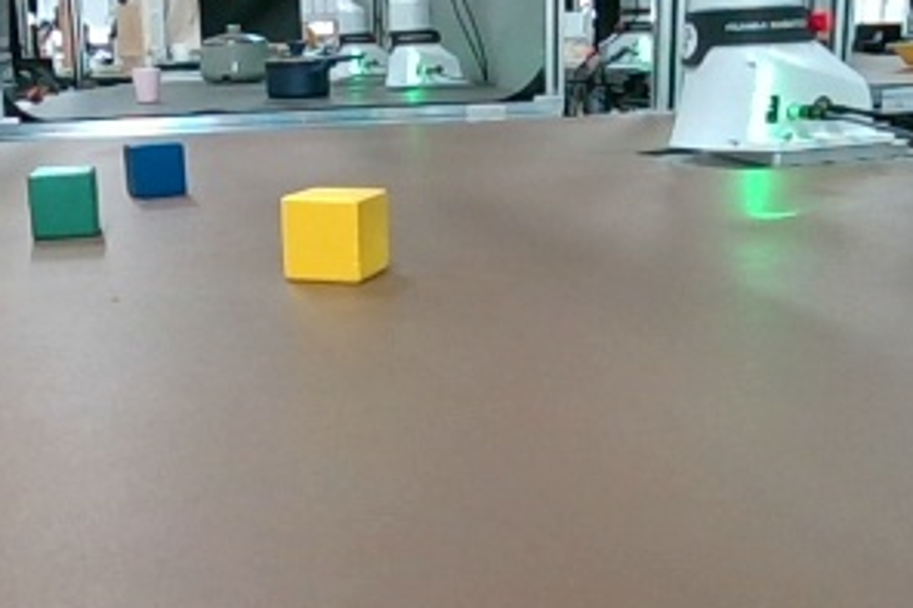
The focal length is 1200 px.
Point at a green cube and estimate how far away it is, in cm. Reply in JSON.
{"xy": [63, 202], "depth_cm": 92.8}
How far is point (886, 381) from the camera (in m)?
0.469
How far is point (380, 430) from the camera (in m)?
0.435
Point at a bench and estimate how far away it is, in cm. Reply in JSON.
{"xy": [834, 445], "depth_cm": 40.1}
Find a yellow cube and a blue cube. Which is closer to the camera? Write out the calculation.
Yellow cube: pixel (334, 233), depth ≈ 69.4 cm
Blue cube: pixel (155, 171), depth ≈ 116.0 cm
Comparison: 69.4 < 116.0
Closer to the camera: yellow cube
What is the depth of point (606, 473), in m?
0.384
